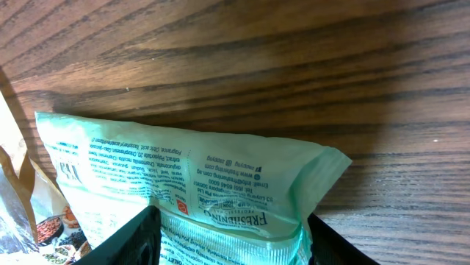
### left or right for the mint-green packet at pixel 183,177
left

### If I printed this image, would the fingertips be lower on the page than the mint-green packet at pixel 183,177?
yes

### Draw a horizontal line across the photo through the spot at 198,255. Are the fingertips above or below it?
above

